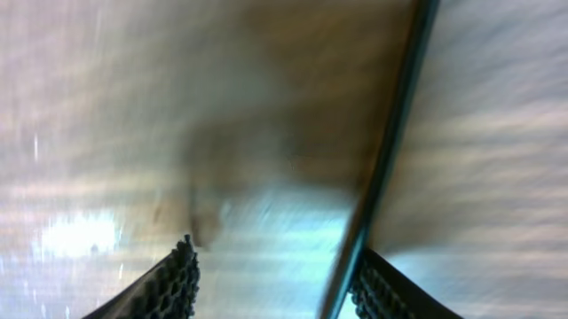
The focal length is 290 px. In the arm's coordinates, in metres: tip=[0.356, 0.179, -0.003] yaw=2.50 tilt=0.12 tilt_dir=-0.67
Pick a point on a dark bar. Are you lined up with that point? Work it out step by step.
Dark bar: pixel (346, 276)
Spot straight below the gripper: (282, 252)
Gap right in the picture ~ 0.022 m
Gap up in the picture ~ -0.007 m
Picture right, in the arm's axes = (cos(yaw), sin(yaw)) = (cos(2.50), sin(2.50)) = (-0.801, 0.598)
Picture up, in the arm's axes = (-sin(yaw), cos(yaw)) = (-0.598, -0.801)
Move = gap right * picture right + gap up * picture up = 0.022 * (-0.801, 0.598) + (-0.007) * (-0.598, -0.801) = (-0.013, 0.019) m
Goal = tip + move = (0.356, 0.179) + (-0.013, 0.019) = (0.343, 0.198) m
Distance to move = sqrt((-0.013)**2 + 0.019**2) = 0.023 m
Lined up (within 0.02 m)? 0.023 >= 0.02, so no
